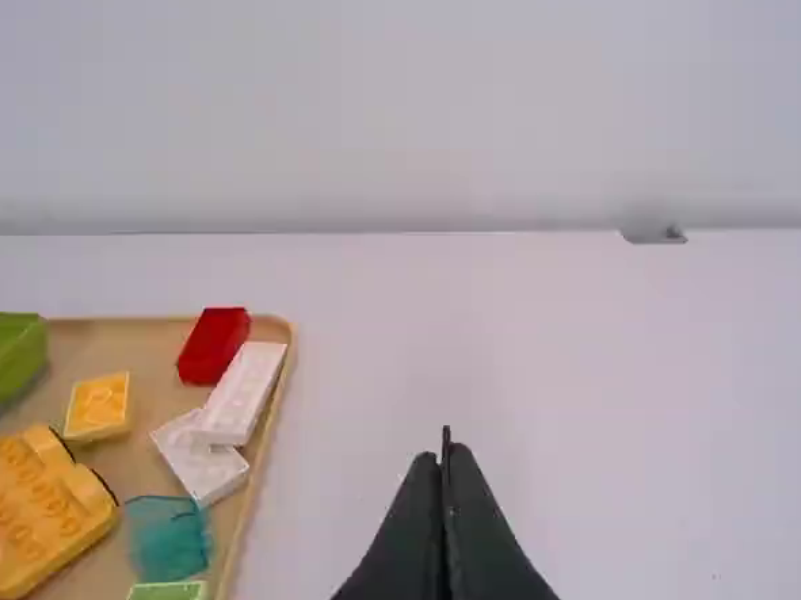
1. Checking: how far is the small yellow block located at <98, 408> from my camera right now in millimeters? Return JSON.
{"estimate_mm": 324}
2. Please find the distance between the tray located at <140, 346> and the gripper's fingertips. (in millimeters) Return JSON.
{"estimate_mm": 387}
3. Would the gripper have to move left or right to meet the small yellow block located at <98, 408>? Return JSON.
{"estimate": "left"}
